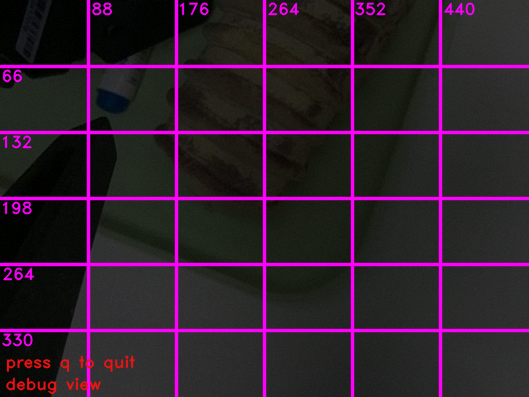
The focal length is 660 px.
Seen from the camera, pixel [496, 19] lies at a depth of 10.6 inches.
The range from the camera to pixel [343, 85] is 10.0 inches.
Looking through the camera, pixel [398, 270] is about 10.4 inches away.
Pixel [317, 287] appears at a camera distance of 10.6 inches.
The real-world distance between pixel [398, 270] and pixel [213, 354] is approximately 3.3 inches.
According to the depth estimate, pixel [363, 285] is 10.5 inches from the camera.
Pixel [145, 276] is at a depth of 11.6 inches.
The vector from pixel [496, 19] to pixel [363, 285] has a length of 4.9 inches.
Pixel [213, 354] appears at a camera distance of 11.1 inches.
